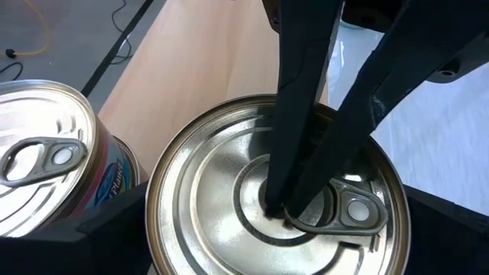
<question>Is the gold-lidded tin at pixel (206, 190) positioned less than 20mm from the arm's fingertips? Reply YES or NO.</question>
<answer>NO</answer>
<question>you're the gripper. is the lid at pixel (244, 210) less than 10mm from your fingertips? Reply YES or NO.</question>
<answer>NO</answer>
